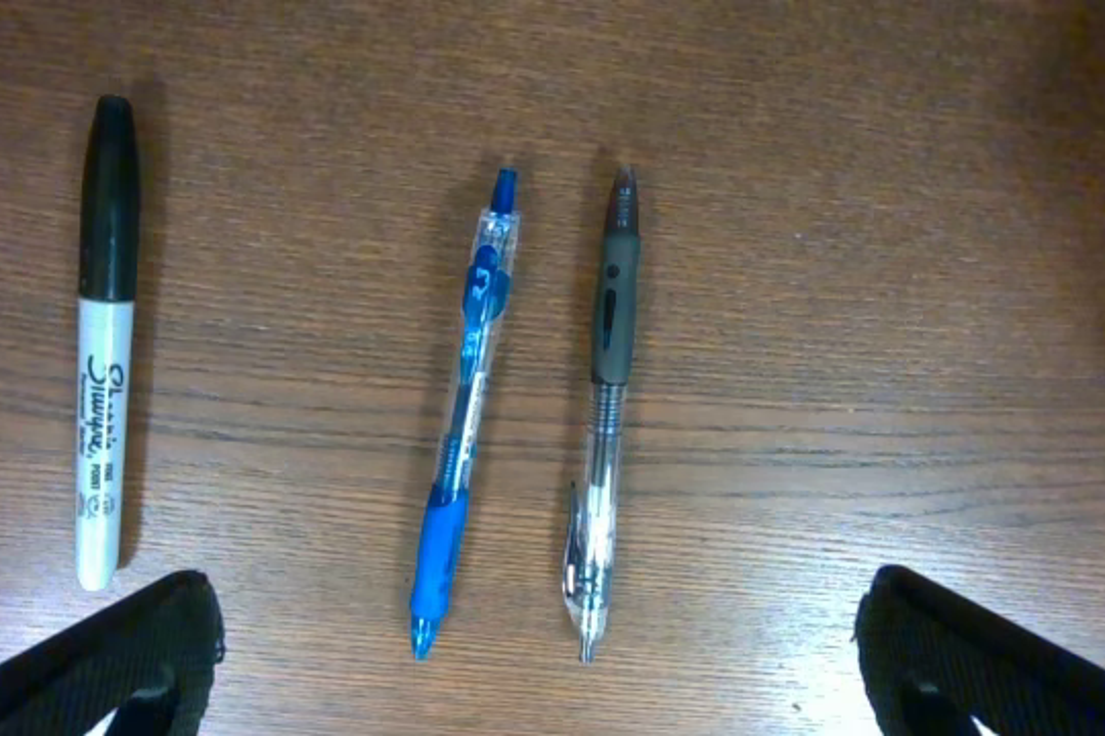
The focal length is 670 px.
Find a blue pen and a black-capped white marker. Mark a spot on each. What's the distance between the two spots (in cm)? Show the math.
Blue pen: pixel (498, 223), depth ≈ 17.0 cm
Black-capped white marker: pixel (111, 182), depth ≈ 16.4 cm
Gap in the image plane ≈ 9.7 cm
Depth gap = 17.0 - 16.4 = 0.6 cm
Total distance = sqrt(gap in the image plane^2 + depth gap^2) = sqrt(9.7^2 + 0.6^2) = 9.7 cm
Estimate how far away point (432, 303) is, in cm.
18.4
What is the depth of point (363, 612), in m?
0.203
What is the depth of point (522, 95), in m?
0.174
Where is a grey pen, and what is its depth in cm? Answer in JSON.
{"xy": [594, 503], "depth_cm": 19.0}
